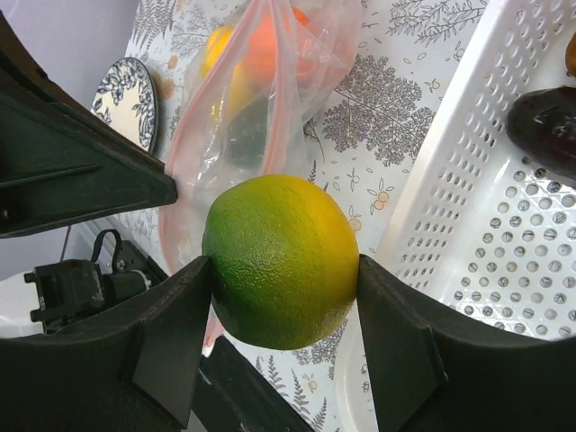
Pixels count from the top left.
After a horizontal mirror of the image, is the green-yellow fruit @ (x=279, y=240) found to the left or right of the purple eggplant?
right
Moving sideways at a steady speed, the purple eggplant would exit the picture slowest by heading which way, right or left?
left
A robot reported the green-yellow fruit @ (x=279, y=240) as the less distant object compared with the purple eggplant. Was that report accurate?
yes
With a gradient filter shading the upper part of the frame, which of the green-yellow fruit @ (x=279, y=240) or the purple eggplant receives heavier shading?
the purple eggplant
